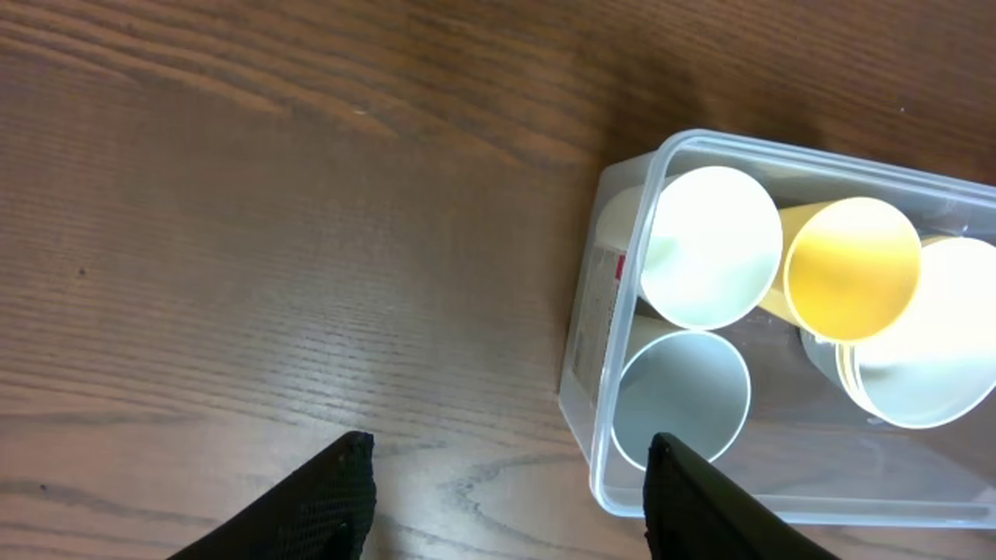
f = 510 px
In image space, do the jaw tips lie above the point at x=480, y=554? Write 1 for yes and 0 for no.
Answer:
1.
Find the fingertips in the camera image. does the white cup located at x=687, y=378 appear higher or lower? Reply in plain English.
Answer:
In the camera image, the white cup located at x=687, y=378 appears higher than the fingertips.
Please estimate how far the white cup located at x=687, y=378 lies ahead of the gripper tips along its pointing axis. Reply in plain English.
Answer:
The fingertips would draw even with the white cup located at x=687, y=378 after a forward move of 0.166 m.
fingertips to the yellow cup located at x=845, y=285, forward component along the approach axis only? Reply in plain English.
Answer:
In the pointing direction, the distance still to close between the jaws and the yellow cup located at x=845, y=285 is 0.180 m.
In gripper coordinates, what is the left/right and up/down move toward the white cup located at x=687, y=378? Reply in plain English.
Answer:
To line the gripper up with the white cup located at x=687, y=378 in its own frame, it should move 0.107 m right and 0.107 m down.
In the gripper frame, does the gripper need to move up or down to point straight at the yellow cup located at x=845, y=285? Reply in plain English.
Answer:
For pointing at the yellow cup located at x=845, y=285, the required vertical shift in gripper coordinates is down.
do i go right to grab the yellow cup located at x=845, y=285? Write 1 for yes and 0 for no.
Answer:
1
